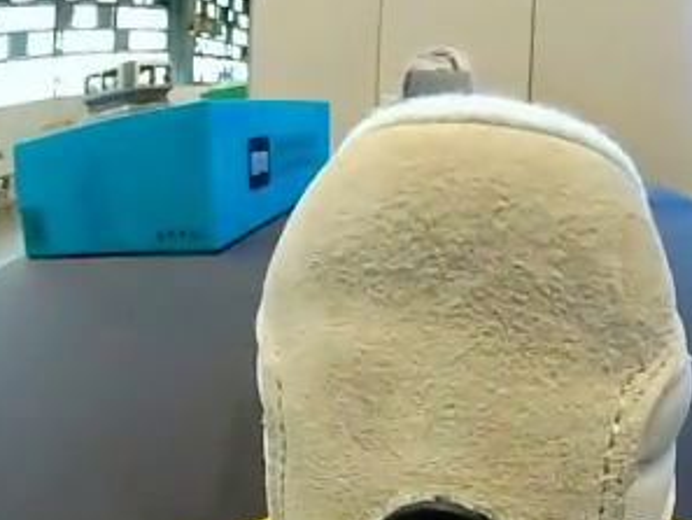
- distance from camera to pixel (x=304, y=94): 8.8 feet
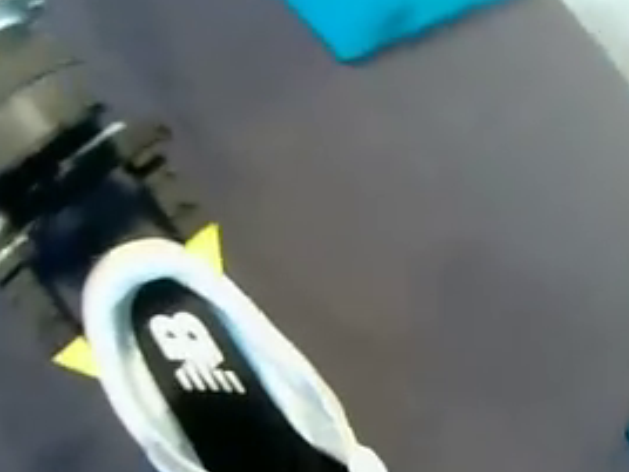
- distance from camera to pixel (x=299, y=88): 1.2 feet
